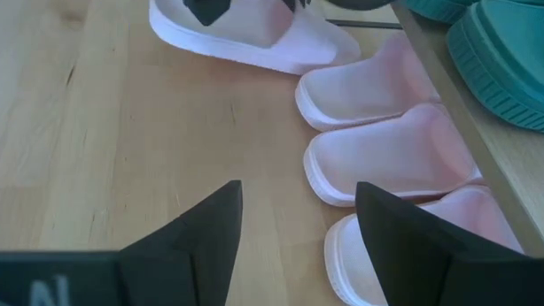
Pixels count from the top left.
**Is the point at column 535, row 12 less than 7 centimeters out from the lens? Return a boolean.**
false

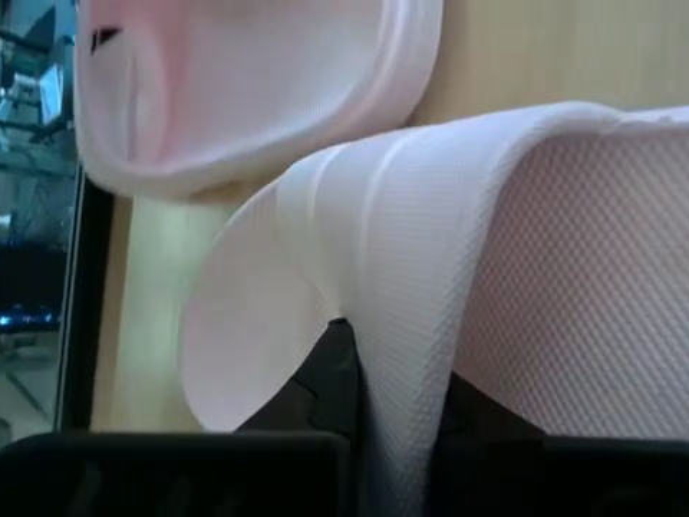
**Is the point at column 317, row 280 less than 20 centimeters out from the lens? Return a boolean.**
true

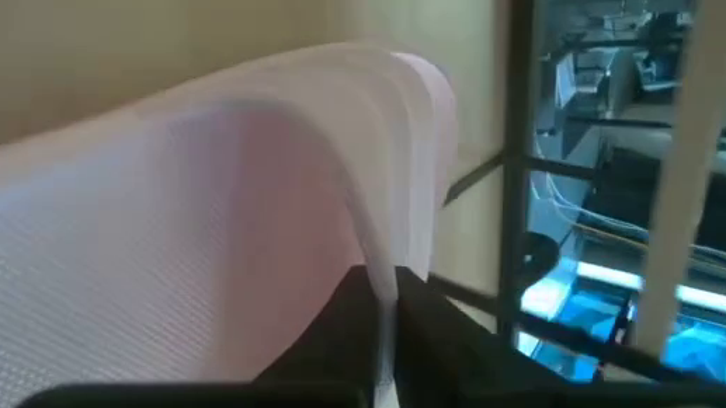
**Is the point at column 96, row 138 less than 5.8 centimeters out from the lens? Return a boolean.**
false

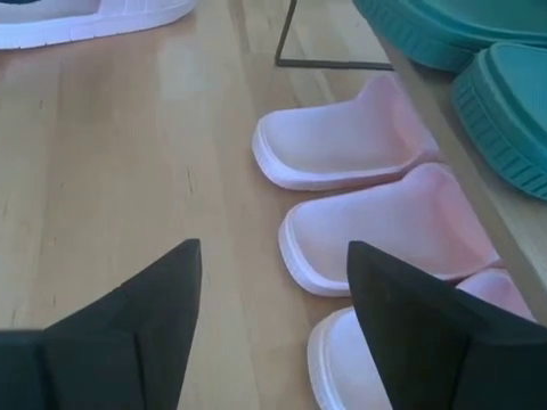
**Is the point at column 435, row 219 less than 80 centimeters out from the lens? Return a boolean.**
true

